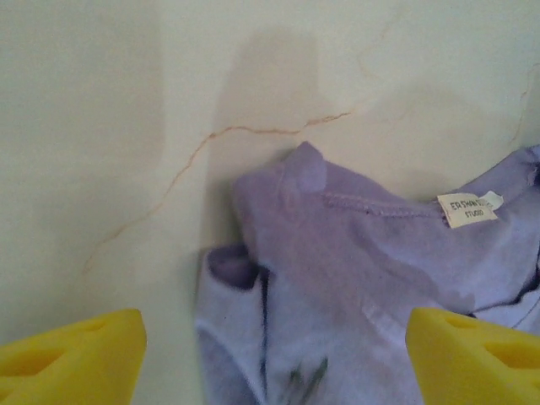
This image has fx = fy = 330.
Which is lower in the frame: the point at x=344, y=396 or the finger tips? the point at x=344, y=396
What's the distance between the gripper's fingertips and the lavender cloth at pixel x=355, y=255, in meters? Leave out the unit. 0.049
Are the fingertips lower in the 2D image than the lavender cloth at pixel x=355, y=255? yes
